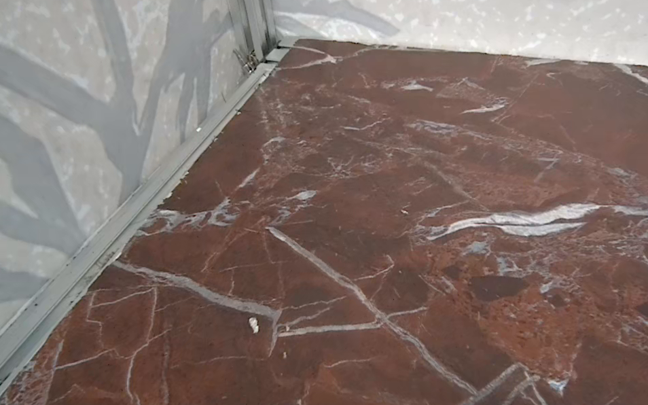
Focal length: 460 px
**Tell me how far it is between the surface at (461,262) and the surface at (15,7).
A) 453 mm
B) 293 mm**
B)

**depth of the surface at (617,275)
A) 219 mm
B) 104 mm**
A)

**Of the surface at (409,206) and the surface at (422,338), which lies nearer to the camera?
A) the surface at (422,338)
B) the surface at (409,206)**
A)

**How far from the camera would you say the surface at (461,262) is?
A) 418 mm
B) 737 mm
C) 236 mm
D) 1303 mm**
C)

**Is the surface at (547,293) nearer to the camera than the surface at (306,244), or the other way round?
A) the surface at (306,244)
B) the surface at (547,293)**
B)

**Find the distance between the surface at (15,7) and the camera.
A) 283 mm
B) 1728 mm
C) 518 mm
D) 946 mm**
A)

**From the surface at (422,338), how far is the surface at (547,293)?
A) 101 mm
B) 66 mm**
B)

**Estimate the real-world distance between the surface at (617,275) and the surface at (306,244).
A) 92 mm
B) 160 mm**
B)

